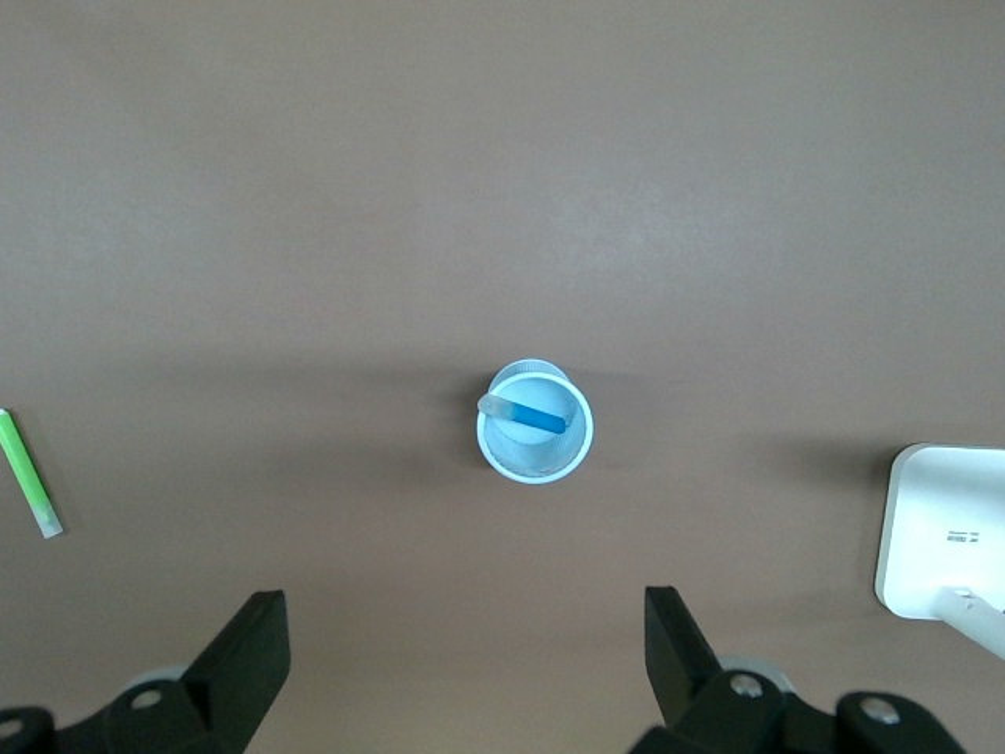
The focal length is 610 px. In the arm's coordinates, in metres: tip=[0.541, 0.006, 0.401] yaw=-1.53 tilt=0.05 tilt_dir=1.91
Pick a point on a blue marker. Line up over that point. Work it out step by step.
Blue marker: at (533, 417)
Spot straight below the gripper: (509, 390)
Gap right in the picture ≈ 0.020 m
Gap up in the picture ≈ -0.022 m
Picture right, in the arm's axes = (cos(yaw), sin(yaw)) = (cos(-1.53), sin(-1.53)) = (0.041, -0.999)
Picture up, in the arm's axes = (-sin(yaw), cos(yaw)) = (0.999, 0.041)
Move = gap right × picture right + gap up × picture up = 0.020 × (0.041, -0.999) + (-0.022) × (0.999, 0.041) = (-0.021, -0.021) m
New position = tip + move = (0.541, 0.006) + (-0.021, -0.021) = (0.520, -0.015) m
Length of the move = √((-0.021)² + (-0.021)²) = 0.030 m
Lined up before the move (within 0.02 m)? 0.030 ≥ 0.02, so no
